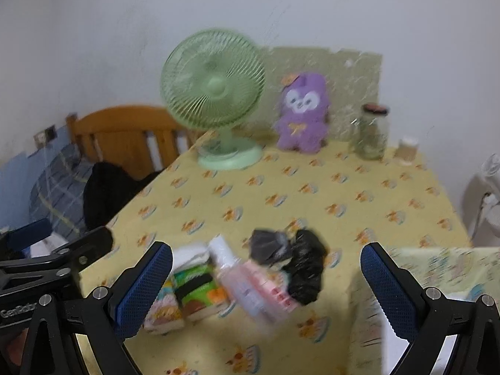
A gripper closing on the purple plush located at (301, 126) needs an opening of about 11.9 cm.
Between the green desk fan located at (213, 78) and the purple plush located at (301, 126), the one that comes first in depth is the green desk fan.
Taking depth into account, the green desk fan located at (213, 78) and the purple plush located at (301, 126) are 26.9 cm apart.
